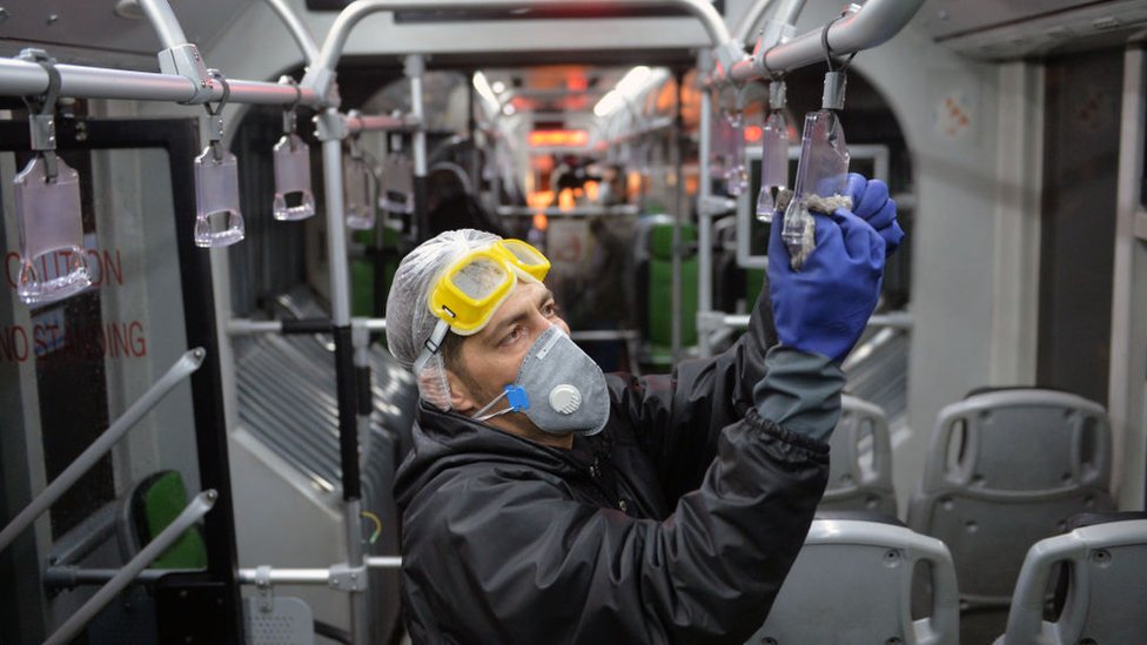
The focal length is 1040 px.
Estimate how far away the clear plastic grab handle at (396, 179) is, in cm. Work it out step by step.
Edges: (396, 152), (398, 214)
Real size ≈ 26.2 cm
Size in the image = sqrt((398 - 396)^2 + (214 - 152)^2) = 62 px
Distance from the camera = focal length * real size / size in the image = 1040 * 26.2 / 62 = 439.5 cm
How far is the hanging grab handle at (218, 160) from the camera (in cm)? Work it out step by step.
Edges: (216, 70), (215, 248)
Real size ≈ 39.2 cm
Size in the image = sqrt((216 - 215)^2 + (248 - 70)^2) = 178 px
Distance from the camera = focal length * real size / size in the image = 1040 * 39.2 / 178 = 229.0 cm
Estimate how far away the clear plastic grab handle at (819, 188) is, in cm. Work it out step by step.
Edges: (833, 110), (797, 268)
Real size ≈ 23.9 cm
Size in the image = sqrt((833 - 797)^2 + (268 - 110)^2) = 162 px
Distance from the camera = focal length * real size / size in the image = 1040 * 23.9 / 162 = 153.4 cm
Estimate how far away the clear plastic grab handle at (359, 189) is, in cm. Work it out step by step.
Edges: (359, 158), (359, 231)
Real size ≈ 26.1 cm
Size in the image = 231 - 158 = 73 px
Distance from the camera = focal length * real size / size in the image = 1040 * 26.1 / 73 = 371.8 cm
